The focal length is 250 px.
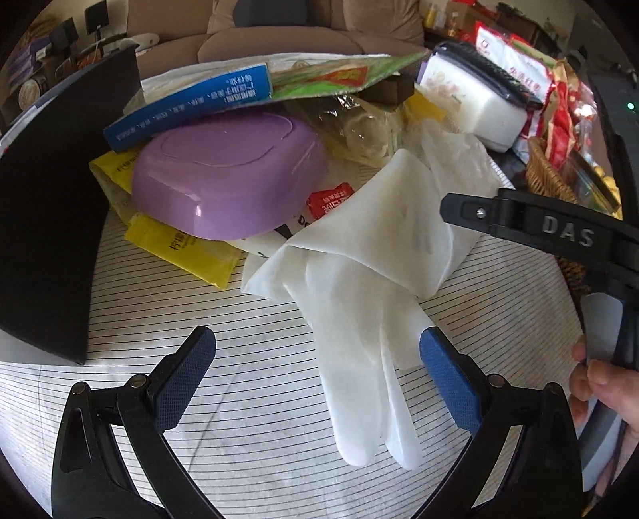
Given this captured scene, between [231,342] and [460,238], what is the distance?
173 mm

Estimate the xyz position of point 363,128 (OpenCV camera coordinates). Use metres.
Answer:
(0.038, -0.105, 0.180)

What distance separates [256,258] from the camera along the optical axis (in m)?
0.14

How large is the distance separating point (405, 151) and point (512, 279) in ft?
0.46

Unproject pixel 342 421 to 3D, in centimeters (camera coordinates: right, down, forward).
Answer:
(1.2, 7.9, 9.8)

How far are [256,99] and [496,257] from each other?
22.0cm

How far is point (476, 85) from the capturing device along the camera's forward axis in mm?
211

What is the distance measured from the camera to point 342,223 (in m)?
0.13

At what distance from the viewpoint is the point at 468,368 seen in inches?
2.75

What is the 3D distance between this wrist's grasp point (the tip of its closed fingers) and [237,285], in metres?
0.05

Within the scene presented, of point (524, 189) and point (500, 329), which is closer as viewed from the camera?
point (500, 329)

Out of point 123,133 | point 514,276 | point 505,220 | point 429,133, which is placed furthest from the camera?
point 429,133

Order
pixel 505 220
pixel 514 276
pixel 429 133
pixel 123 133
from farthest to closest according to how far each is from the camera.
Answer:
pixel 429 133 > pixel 514 276 > pixel 123 133 > pixel 505 220

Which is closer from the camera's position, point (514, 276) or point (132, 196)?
point (132, 196)

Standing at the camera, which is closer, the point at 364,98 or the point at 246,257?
the point at 246,257

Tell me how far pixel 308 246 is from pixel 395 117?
16.1cm

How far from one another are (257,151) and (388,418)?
0.16 meters

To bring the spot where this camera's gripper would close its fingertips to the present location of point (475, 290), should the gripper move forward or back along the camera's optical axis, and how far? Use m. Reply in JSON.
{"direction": "forward", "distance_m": 0.021}

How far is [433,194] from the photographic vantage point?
177 millimetres

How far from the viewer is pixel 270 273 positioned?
0.12 meters

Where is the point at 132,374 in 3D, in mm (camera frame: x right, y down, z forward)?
(-106, 67, 99)

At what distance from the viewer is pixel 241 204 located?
0.371 ft

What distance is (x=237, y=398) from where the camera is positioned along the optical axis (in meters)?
0.10

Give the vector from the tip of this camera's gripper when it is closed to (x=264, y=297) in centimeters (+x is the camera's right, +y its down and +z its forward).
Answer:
(-2.9, -1.2, 0.3)

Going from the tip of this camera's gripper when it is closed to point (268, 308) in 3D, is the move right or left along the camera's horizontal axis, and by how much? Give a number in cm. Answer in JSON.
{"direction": "left", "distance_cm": 2.6}

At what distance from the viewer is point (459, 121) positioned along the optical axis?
26.2 cm

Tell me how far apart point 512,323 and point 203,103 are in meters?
0.27
